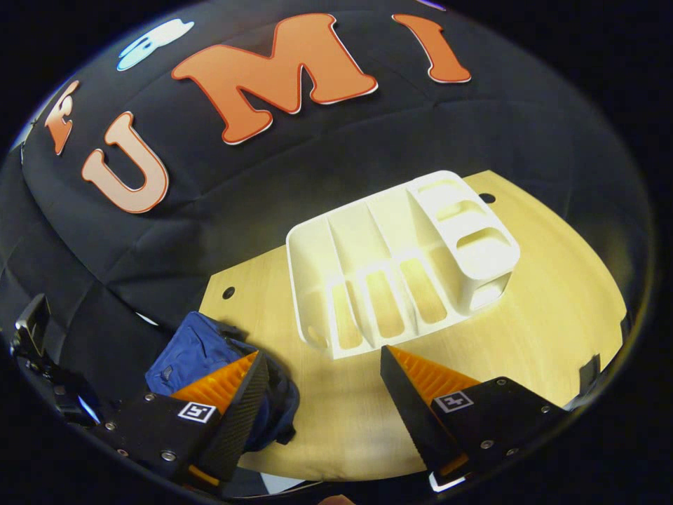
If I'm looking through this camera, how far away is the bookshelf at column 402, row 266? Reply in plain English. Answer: In this image, the depth of the bookshelf at column 402, row 266 is roughly 46.5 centimeters.
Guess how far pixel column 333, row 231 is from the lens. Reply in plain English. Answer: The camera is separated from pixel column 333, row 231 by 40.5 centimeters.
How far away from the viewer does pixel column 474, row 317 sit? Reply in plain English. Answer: From where the picture was taken, pixel column 474, row 317 is about 32.9 centimeters away.
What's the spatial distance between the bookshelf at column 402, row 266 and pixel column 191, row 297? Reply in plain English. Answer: Straight-line distance, the bookshelf at column 402, row 266 to pixel column 191, row 297: 74.0 centimeters.
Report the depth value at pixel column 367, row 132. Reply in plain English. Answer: The camera is separated from pixel column 367, row 132 by 45.4 centimeters.
